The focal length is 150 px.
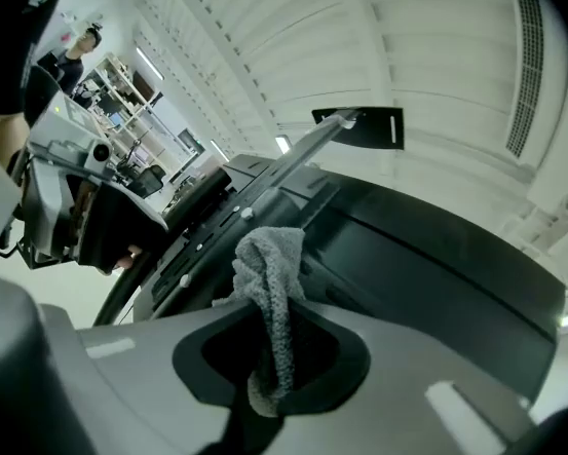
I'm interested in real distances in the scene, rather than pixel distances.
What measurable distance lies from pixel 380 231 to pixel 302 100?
6.468ft

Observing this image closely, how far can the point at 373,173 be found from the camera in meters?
1.607

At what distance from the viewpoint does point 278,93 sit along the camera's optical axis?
161.5 cm

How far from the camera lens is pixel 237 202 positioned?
25.9 cm

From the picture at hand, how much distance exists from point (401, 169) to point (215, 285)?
1878 mm

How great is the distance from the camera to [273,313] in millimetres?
90

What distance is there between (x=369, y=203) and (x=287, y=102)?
6.914 feet

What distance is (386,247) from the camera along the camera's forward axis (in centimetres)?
20.7

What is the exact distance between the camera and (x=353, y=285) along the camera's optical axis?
192mm

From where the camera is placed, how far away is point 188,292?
127mm

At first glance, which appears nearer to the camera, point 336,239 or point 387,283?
point 387,283

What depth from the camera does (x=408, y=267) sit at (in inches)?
7.03

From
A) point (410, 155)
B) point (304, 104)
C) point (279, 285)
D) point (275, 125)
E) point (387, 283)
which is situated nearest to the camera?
point (279, 285)

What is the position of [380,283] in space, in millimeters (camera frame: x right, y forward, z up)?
(126, 181, -74)

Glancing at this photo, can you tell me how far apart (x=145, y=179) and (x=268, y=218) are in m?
2.701

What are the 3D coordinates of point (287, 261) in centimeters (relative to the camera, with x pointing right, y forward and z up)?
(0.2, 10.9, -2.4)

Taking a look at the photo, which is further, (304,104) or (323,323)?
(304,104)

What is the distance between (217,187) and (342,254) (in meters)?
0.268

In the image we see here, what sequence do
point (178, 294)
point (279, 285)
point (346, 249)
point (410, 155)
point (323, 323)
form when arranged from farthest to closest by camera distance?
point (410, 155)
point (346, 249)
point (178, 294)
point (279, 285)
point (323, 323)

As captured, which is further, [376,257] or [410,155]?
[410,155]

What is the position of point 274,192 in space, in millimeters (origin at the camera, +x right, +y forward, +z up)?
(-9, 158, 36)

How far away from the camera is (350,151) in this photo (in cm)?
163.9

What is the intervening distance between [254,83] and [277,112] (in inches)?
21.31
